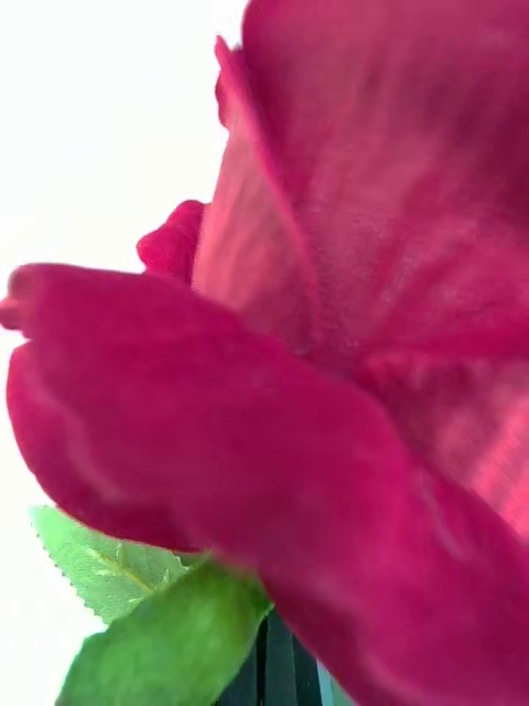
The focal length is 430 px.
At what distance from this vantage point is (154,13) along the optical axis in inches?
7.79

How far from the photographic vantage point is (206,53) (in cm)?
20.8

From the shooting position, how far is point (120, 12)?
192 mm

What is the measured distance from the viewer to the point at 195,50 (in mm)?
207

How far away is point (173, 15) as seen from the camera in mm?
201

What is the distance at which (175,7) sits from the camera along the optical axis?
200mm
